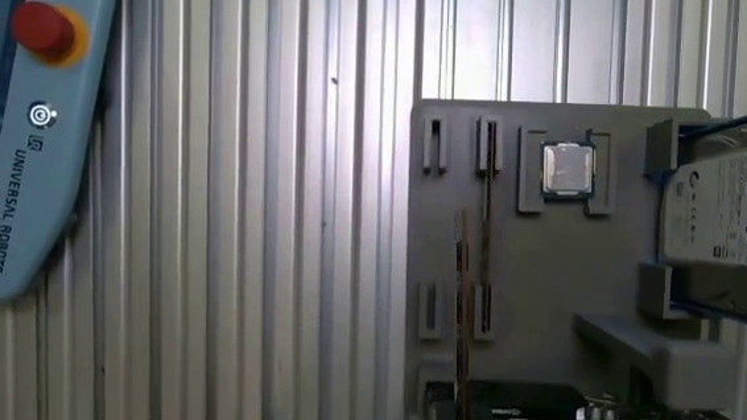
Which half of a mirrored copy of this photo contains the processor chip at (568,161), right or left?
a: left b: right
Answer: a
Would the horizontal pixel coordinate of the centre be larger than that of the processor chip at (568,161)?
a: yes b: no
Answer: b
